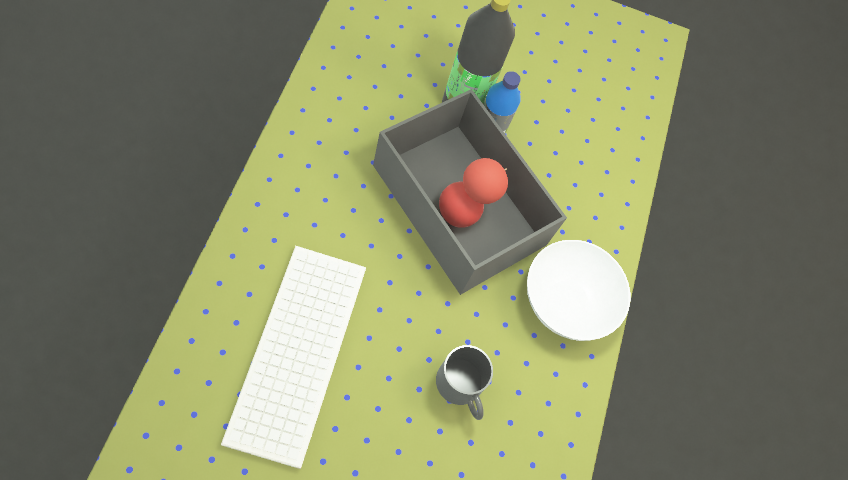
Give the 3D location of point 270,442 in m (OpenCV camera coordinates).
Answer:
(-0.241, 0.318, 1.235)

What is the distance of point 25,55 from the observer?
7.152ft

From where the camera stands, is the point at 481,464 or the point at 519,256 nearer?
the point at 481,464

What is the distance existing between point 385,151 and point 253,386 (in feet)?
1.521

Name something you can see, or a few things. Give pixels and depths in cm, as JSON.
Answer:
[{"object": "mug", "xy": [466, 377], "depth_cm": 134.1}, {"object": "bottle", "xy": [481, 51], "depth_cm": 135.8}]

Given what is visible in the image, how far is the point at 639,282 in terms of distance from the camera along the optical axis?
219.3 cm

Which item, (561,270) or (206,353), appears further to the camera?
(561,270)

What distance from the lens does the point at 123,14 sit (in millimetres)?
2285

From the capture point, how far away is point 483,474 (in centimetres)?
128.3

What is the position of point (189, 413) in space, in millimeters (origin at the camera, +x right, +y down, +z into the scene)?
(-373, 276, 1250)

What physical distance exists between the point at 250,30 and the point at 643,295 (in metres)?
1.375

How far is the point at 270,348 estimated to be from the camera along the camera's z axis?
1296 mm

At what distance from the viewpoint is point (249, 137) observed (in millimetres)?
2186

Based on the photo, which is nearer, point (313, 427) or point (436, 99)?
point (313, 427)

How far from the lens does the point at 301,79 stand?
1539mm

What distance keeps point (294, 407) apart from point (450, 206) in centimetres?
43.7

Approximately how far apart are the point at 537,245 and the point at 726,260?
1.075m

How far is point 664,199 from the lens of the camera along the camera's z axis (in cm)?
231.9
